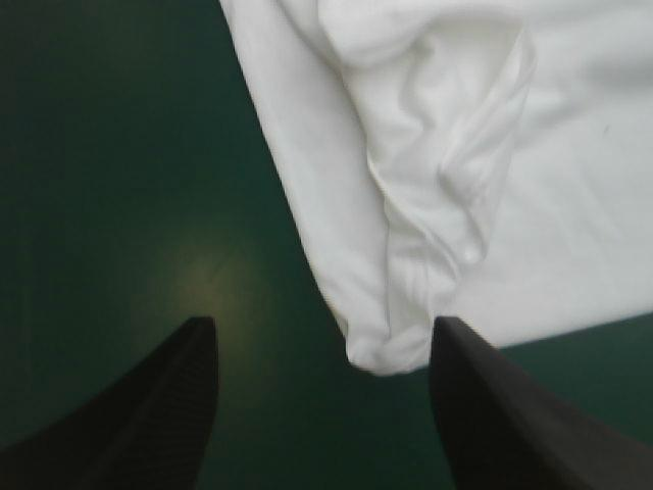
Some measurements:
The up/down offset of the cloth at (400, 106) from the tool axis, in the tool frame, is 4 centimetres up.
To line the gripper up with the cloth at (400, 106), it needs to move 4 centimetres right.
